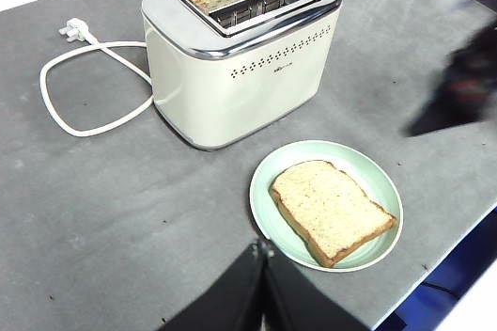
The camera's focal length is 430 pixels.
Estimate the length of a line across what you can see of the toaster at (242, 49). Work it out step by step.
True size ≈ 26.0 cm
Edge pixels: (150, 78), (337, 21)
Size in pixels = √((337 - 150)² + (78 - 21)²) = 195 px
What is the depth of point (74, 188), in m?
0.551
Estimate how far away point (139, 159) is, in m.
0.588
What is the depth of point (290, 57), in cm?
54.3
